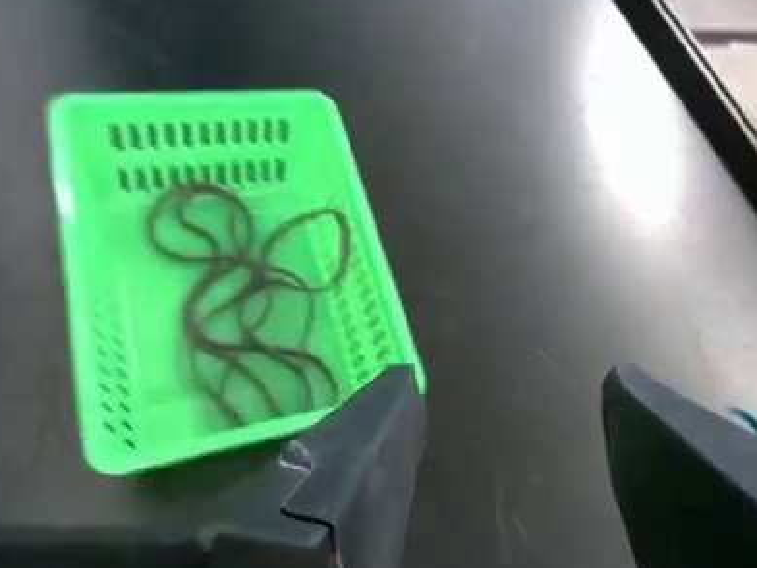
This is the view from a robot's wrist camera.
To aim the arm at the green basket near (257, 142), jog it 11 centimeters left and 2 centimeters up.
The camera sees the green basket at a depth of 29 centimeters.
